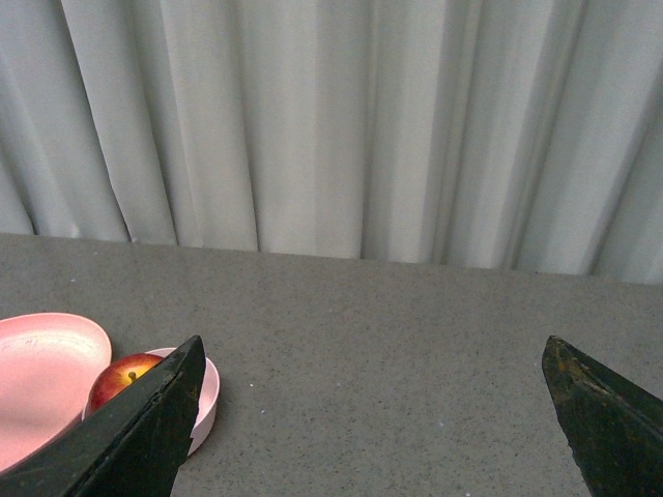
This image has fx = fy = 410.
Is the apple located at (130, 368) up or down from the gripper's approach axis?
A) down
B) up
A
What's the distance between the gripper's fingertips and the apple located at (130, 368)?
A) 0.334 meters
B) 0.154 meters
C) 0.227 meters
A
